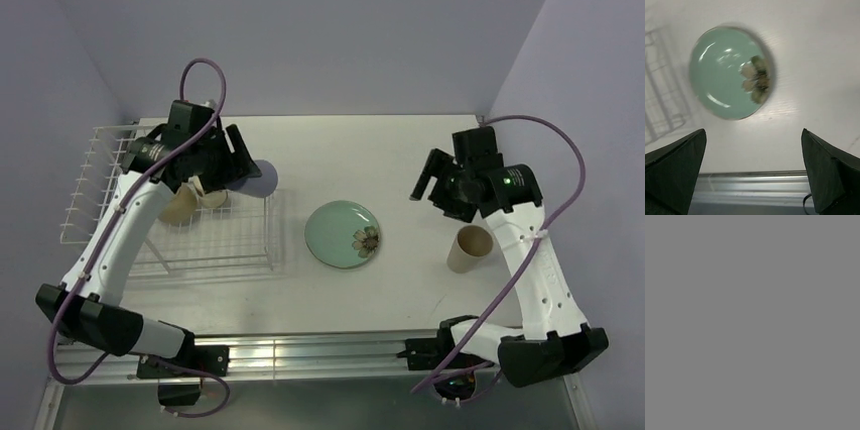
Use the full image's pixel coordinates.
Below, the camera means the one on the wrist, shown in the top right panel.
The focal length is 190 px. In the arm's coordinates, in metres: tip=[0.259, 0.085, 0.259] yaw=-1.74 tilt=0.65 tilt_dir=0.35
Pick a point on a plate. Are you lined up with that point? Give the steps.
Plate: at (730, 72)
Spot straight below the gripper: (802, 84)
Offset right in the image ~ -0.159 m
Offset up in the image ~ 0.020 m
Image right, in the arm's axes = (cos(yaw), sin(yaw)) = (cos(-1.74), sin(-1.74)) = (-0.168, -0.986)
Image up, in the arm's axes = (-sin(yaw), cos(yaw)) = (0.986, -0.168)
Move = offset right * image right + offset up * image up = -0.159 * (-0.168, -0.986) + 0.020 * (0.986, -0.168) = (0.046, 0.153) m
Goal = tip + move = (0.259, 0.085) + (0.046, 0.153) = (0.305, 0.238) m
Length of the move = sqrt(0.046**2 + 0.153**2) = 0.160 m
Lined up (within 0.02 m)? 0.160 >= 0.02, so no
